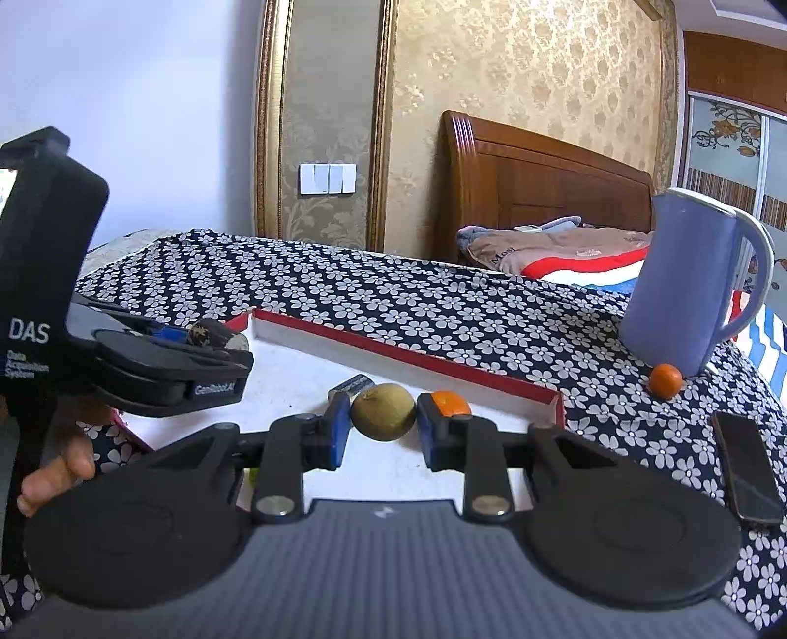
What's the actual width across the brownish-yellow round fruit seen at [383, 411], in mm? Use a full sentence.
Width-wise, the brownish-yellow round fruit seen at [383, 411] comes in at 25 mm.
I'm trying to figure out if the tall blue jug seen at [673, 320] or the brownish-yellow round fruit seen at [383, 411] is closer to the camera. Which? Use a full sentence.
Of the brownish-yellow round fruit seen at [383, 411] and the tall blue jug seen at [673, 320], the one nearer the lens is the brownish-yellow round fruit.
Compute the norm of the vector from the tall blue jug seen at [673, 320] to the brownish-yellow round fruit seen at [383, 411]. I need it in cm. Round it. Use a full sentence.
The tall blue jug seen at [673, 320] and the brownish-yellow round fruit seen at [383, 411] are 44 cm apart.
